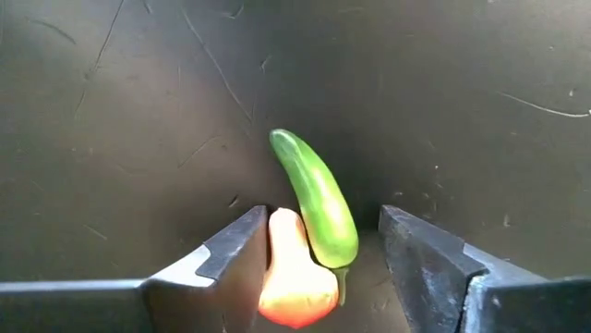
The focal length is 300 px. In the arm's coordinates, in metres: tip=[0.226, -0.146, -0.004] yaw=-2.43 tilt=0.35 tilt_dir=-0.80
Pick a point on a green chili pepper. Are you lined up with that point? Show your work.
Green chili pepper: at (314, 196)
Going straight down, the gripper lands at: (328, 219)
Offset right in the picture ≈ -0.005 m
Offset up in the picture ≈ 0.008 m
Picture right, in the arm's axes = (cos(yaw), sin(yaw)) = (cos(-2.43), sin(-2.43)) = (-0.757, -0.653)
Picture up, in the arm's axes = (-sin(yaw), cos(yaw)) = (0.653, -0.757)
Move = offset right × picture right + offset up × picture up = -0.005 × (-0.757, -0.653) + 0.008 × (0.653, -0.757) = (0.009, -0.003) m
Goal = tip + move = (0.226, -0.146) + (0.009, -0.003) = (0.235, -0.149) m
Distance to move = √(0.009² + (-0.003)²) = 0.009 m
Lined up (within 0.02 m)? 0.009 < 0.02, so yes
